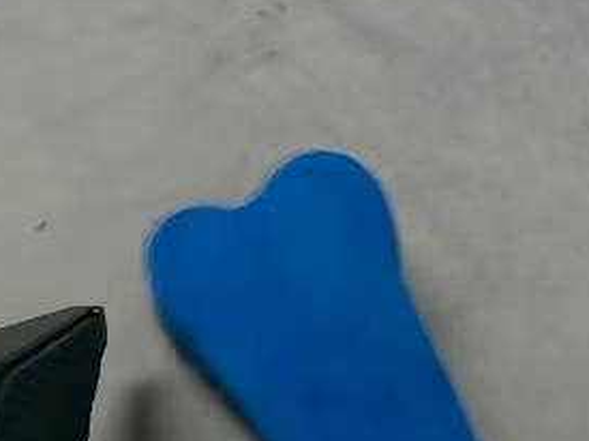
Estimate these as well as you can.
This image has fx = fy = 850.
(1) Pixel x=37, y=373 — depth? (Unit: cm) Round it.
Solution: Roughly 8 centimeters from the viewpoint.
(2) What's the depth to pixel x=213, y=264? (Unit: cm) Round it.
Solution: Estimated at 11 centimeters.
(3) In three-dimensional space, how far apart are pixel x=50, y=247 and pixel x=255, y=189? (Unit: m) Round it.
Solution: Looks like 0.03 meters.
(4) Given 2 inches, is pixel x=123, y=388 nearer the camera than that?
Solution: no
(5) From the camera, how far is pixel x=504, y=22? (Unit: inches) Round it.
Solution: Somewhere near 6 inches.
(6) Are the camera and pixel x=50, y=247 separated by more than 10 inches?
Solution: no
